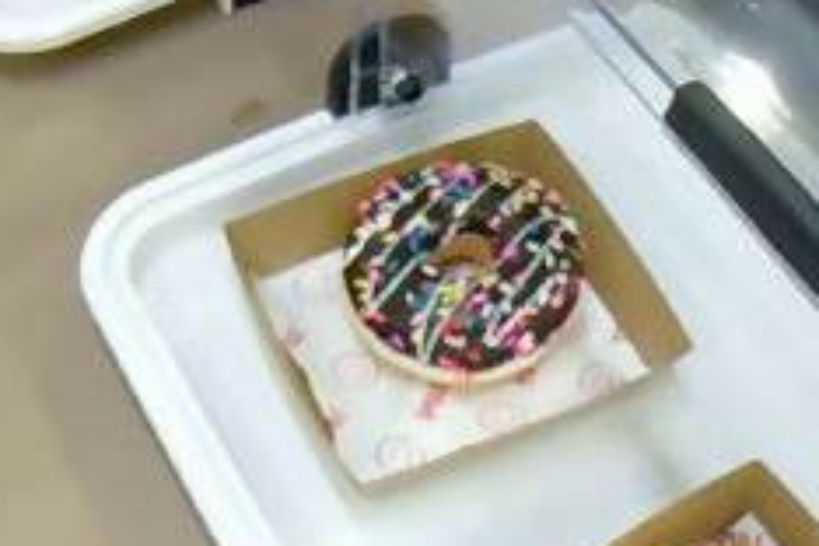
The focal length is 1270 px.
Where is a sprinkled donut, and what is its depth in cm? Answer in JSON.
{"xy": [463, 257], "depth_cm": 48.7}
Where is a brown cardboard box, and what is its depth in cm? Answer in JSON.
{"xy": [750, 491], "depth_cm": 45.4}
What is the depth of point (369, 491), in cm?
44.9
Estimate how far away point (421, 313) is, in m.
0.471
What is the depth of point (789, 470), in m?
0.484
